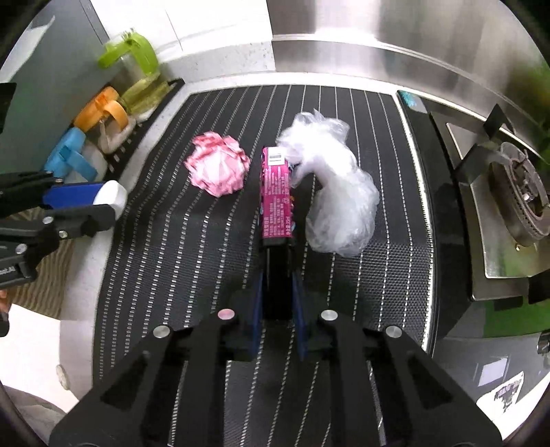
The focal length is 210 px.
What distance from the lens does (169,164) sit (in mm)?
210

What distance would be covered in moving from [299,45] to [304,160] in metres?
0.23

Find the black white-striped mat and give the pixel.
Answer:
(172, 258)

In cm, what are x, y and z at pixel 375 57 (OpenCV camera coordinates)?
(14.0, -23.0, 20.1)

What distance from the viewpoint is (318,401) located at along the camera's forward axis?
4.16 inches

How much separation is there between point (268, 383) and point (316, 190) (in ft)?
0.50

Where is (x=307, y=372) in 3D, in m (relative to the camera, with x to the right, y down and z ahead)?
(0.022, 0.102, 0.116)

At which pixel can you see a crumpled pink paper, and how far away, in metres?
(218, 169), 0.152 metres

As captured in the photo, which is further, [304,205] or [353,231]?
[304,205]

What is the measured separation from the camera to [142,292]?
0.506ft

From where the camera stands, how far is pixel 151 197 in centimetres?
19.4

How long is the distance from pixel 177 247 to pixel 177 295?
0.04 metres

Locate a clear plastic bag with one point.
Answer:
(337, 199)

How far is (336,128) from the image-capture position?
119 mm

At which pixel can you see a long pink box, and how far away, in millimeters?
(275, 193), 131 millimeters

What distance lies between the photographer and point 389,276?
134mm

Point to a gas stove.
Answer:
(516, 199)

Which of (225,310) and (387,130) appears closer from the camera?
(225,310)

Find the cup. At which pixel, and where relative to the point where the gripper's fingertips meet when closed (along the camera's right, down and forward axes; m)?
(110,198), offset (-0.115, -0.054, -0.016)

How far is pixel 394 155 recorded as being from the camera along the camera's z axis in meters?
0.18

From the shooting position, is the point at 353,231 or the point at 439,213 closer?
the point at 353,231

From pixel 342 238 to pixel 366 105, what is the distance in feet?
0.63

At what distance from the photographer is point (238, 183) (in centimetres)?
16.8
